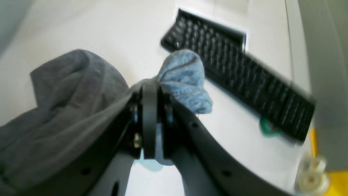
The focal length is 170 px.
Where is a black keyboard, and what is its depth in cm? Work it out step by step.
Location: (235, 74)
Opposite edges: (174, 23), (311, 120)
Span in the image = sqrt((311 - 174)**2 + (120 - 23)**2) = 168 px
Actual span ~ 44.6 cm
Depth = focal length * actual span / span in the image = 170 * 44.6 / 168 = 45.1 cm
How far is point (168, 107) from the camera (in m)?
0.095
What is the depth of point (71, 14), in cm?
41.1
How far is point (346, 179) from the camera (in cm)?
43.8
